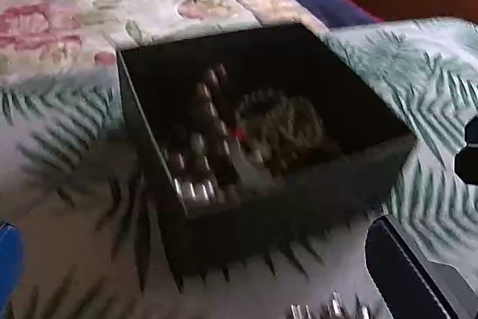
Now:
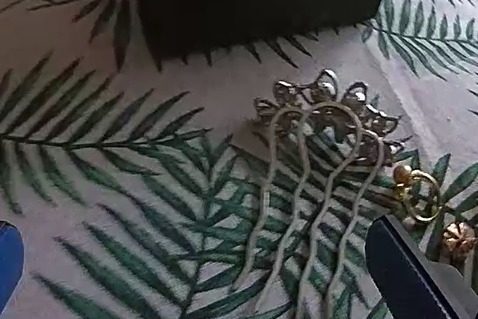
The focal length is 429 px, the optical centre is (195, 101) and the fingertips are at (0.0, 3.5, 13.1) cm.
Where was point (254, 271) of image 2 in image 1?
out of view
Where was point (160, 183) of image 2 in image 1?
out of view
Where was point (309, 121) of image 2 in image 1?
out of view
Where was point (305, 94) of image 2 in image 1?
[314, 315]
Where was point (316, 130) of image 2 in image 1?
out of view
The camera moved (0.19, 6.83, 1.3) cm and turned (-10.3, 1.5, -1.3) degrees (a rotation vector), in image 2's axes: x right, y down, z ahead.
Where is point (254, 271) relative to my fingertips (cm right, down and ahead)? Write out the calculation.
Same point in image 1: out of view, so can't triangulate
Depth ~ 13.2 cm
Right of the camera ~ 1.9 cm
Down from the camera ~ 5.6 cm
From the fingertips = (right, down, depth) - fingertips = (1.9, 5.6, 13.2) - (0.0, 3.5, 13.1) = (1.9, 2.1, 0.1) cm
Would the fingertips close on that exact spot? no
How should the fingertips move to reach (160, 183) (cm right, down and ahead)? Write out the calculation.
Same point in image 1: out of view, so can't triangulate
Depth ~ 15.2 cm
Right of the camera = (x - centre x) * depth / focal length = (160 - 195) * 15.2 / 429 = -1.2 cm
Down from the camera = (y - centre y) * depth / focal length = (183 - 101) * 15.2 / 429 = 2.9 cm
From the fingertips = (right, down, depth) - fingertips = (-1.2, 2.9, 15.2) - (0.0, 3.5, 13.1) = (-1.2, -0.6, 2.1) cm
Would the fingertips close on that exact spot? no
